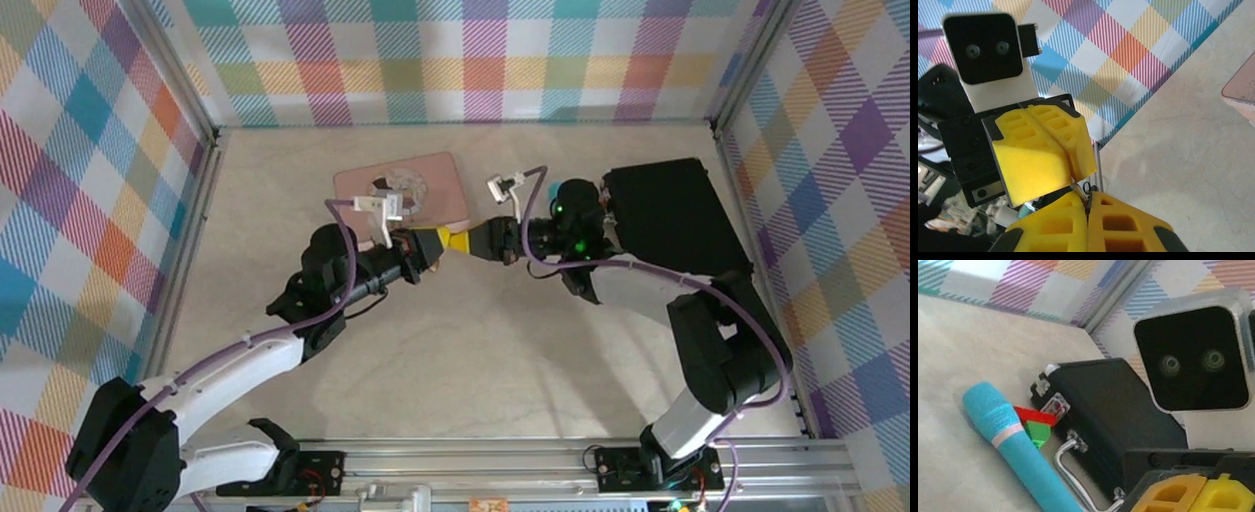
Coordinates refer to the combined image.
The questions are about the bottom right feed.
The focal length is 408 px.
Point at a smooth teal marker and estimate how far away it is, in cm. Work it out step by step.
Position in the image: (1028, 469)
Endpoints: (1023, 484), (1050, 463)
Size in the image = sqrt((1050 - 1023)^2 + (484 - 463)^2) = 34 px
Physical size ≈ 3.6 cm
Depth = focal length * physical size / size in the image = 408 * 3.6 / 34 = 43.2 cm
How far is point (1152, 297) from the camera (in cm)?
82.0
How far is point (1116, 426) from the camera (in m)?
0.526
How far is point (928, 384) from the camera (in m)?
0.446
